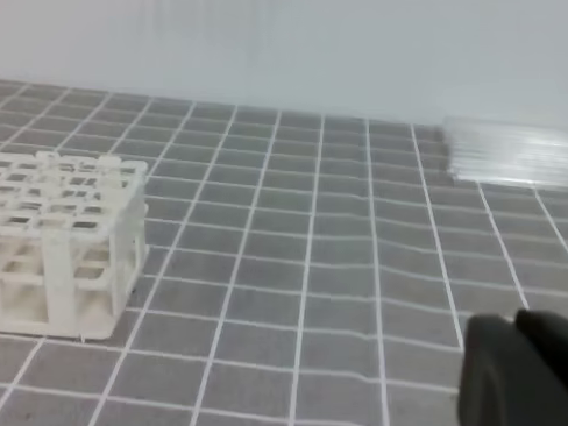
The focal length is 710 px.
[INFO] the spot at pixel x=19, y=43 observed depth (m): 0.764
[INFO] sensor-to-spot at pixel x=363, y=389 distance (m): 0.370
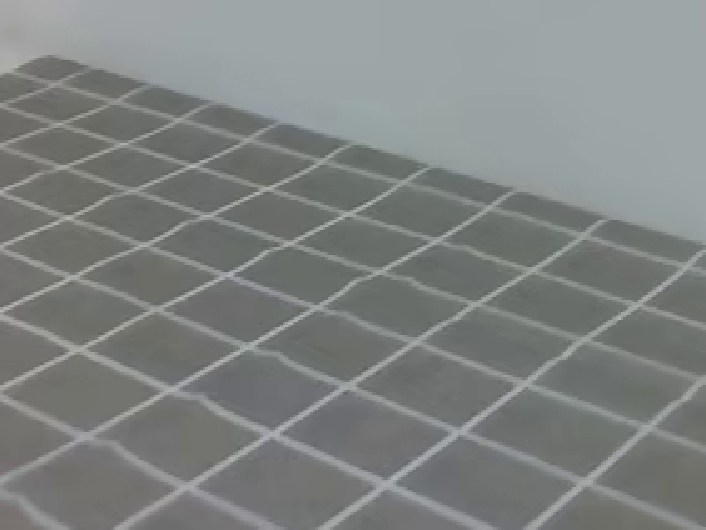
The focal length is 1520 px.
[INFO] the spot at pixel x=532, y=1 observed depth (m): 0.639
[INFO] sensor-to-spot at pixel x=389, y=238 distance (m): 0.632
